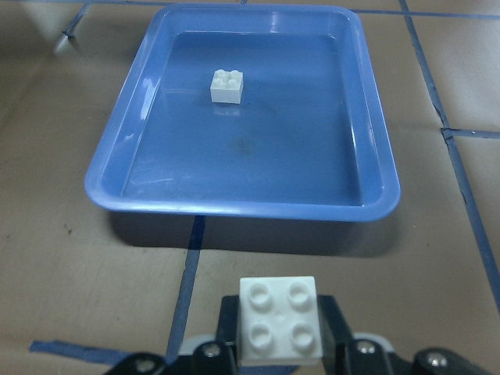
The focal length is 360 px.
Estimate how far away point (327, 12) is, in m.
0.473
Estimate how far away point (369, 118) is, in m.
0.350
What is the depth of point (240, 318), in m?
0.145
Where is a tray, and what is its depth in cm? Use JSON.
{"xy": [301, 151], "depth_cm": 36.4}
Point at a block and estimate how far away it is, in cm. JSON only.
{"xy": [226, 87], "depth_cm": 39.6}
